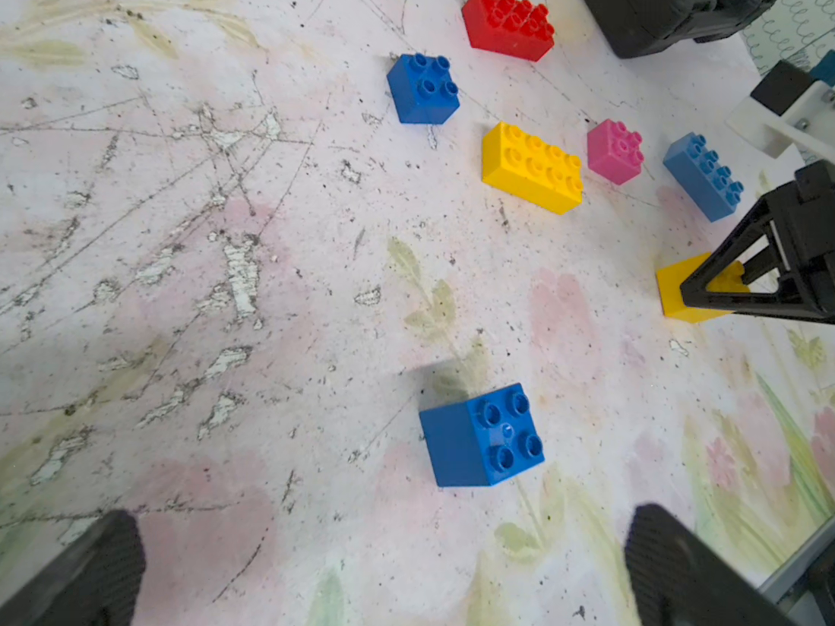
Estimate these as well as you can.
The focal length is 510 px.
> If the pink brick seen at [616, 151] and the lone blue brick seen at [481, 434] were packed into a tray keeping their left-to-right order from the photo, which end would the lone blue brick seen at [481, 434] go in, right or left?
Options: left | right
left
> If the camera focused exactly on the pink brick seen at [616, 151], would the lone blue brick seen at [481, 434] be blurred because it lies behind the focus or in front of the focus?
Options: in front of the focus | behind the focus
in front of the focus
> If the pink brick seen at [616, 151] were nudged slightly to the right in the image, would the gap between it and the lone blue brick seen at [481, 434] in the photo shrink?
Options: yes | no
no
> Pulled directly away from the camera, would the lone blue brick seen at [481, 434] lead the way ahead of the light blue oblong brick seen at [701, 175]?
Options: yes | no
no
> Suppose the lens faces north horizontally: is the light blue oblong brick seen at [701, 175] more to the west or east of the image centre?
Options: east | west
east
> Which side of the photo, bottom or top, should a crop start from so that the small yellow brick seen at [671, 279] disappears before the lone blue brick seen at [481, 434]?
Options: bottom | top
top
